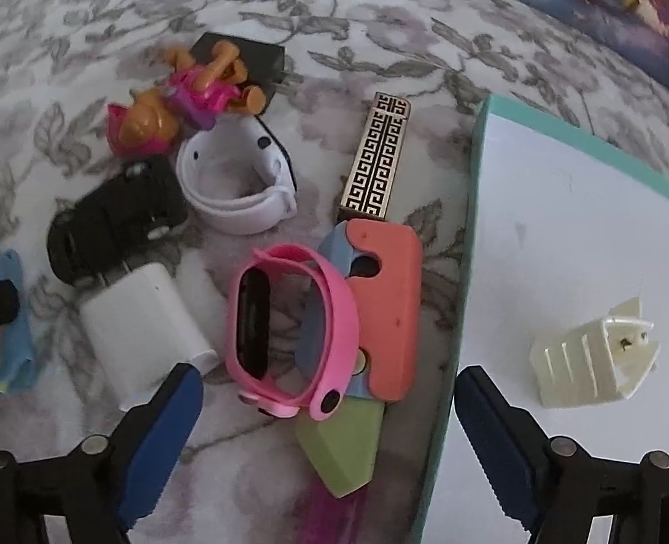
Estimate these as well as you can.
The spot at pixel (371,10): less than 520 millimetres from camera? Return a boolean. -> True
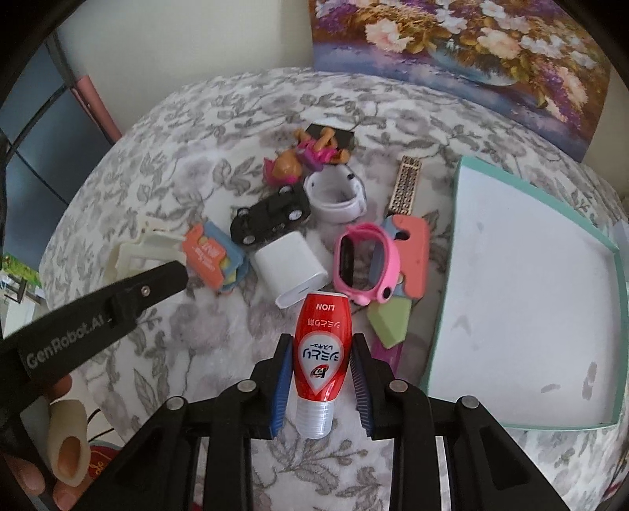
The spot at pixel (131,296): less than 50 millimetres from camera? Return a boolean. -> False
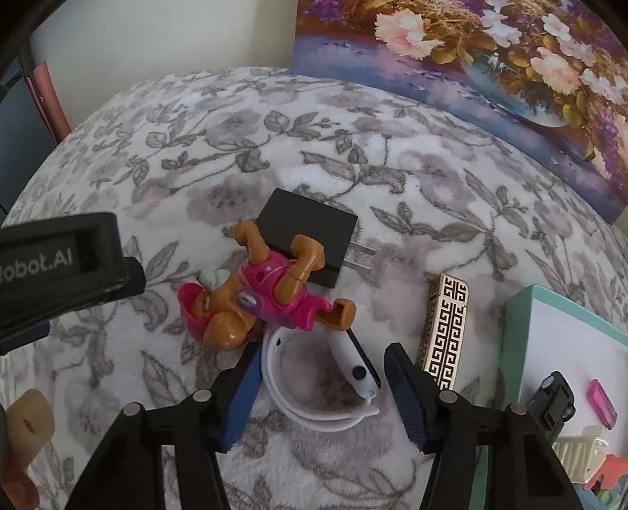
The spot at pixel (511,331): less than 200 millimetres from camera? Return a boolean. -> True
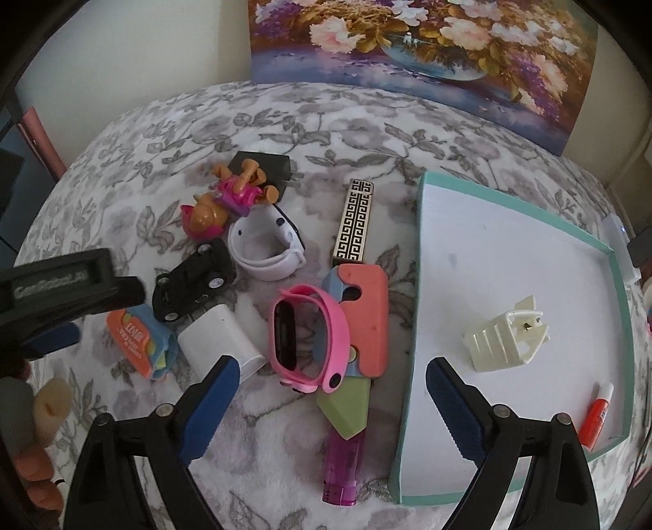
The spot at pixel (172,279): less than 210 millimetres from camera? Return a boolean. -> True
